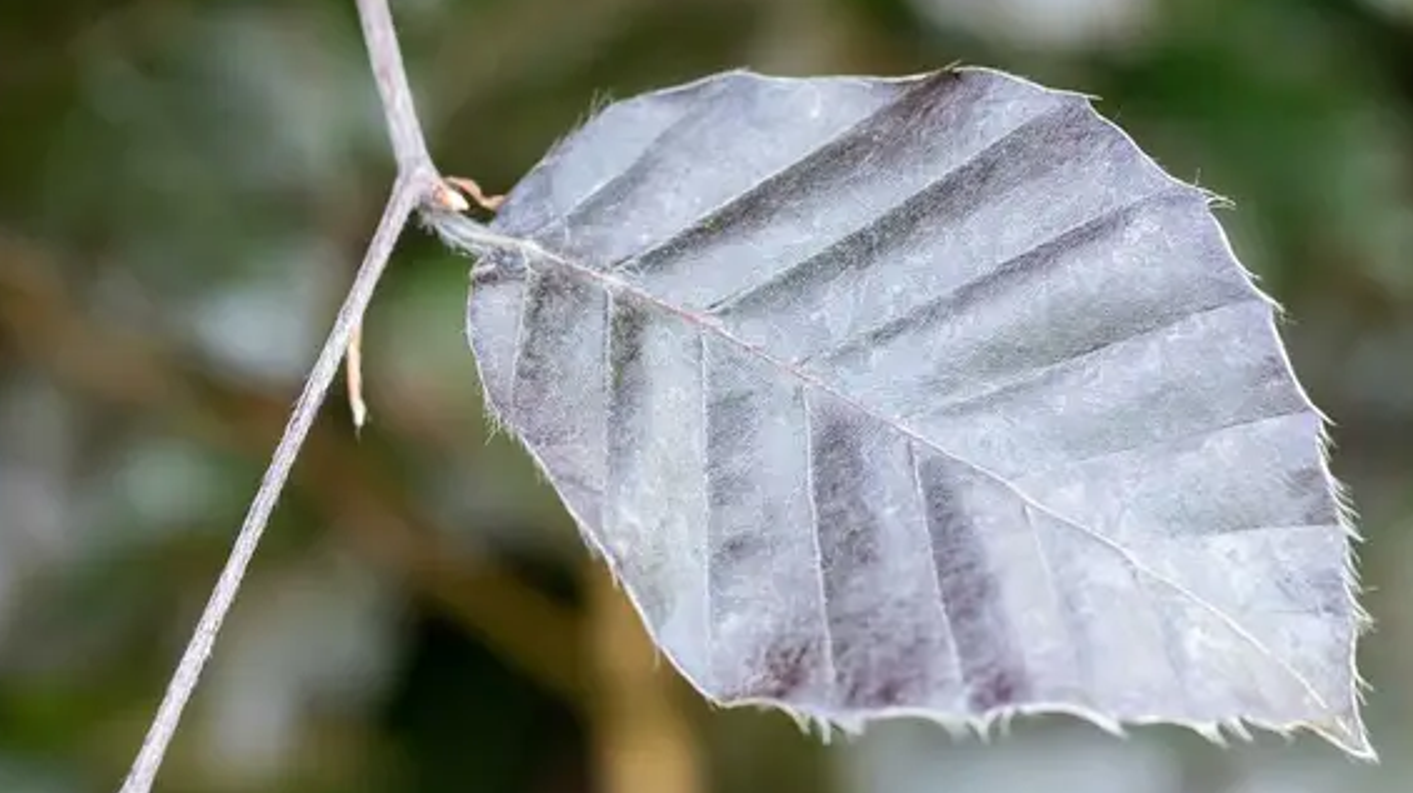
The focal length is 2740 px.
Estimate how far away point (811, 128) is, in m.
0.192
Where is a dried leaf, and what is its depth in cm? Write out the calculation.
Location: (924, 409)
Opposite edges: (451, 228), (1351, 611)
Apparent size = √((1351 - 451)² + (611 - 228)²) = 978 px
Real size ≈ 6.5 cm
Distance = focal length · real size / apparent size = 2740 · 6.5 / 978 = 18.2 cm
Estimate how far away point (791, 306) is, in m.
0.187
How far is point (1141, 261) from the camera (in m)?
0.183
